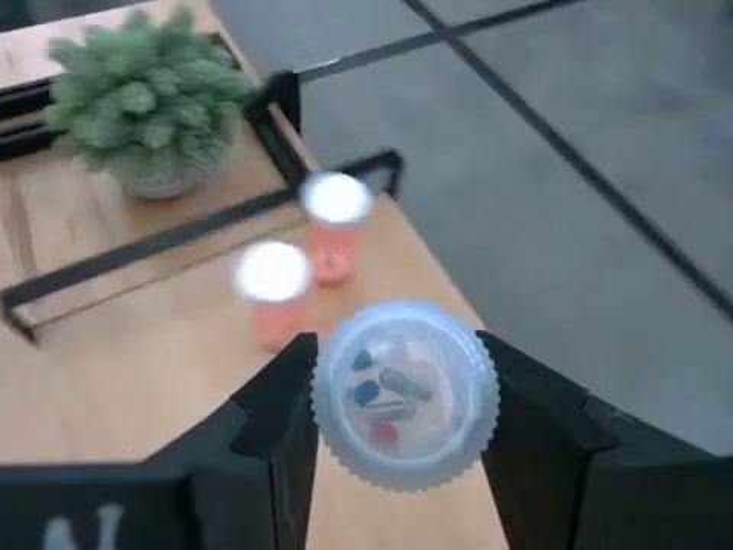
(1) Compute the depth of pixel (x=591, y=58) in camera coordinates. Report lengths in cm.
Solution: 189.3 centimeters
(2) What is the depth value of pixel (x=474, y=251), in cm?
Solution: 136.7 centimeters
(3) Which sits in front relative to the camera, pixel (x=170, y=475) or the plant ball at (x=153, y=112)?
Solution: pixel (x=170, y=475)
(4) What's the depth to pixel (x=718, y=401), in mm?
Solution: 1223 millimeters
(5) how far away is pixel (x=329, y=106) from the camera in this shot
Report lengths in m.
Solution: 1.610 meters
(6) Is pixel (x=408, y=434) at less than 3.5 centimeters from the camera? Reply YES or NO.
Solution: NO
